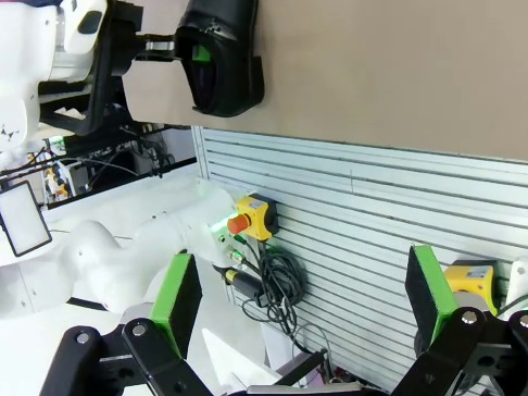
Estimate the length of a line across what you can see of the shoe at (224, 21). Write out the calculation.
Real size ≈ 10.4 cm
Edge pixels: (179, 24), (256, 19)
Apparent size = √((256 − 179)² + (24 − 19)²) = 77 px
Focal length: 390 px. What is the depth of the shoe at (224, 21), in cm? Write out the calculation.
Distance from the camera = focal length × real size / apparent size = 390 × 10.4 / 77 = 52.7 cm
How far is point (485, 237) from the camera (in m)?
0.515
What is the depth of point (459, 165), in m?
0.520
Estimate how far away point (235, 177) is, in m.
0.940
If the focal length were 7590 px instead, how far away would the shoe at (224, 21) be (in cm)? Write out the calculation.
Distance from the camera = focal length × real size / apparent size = 7590 × 10.4 / 77 = 1025.1 cm
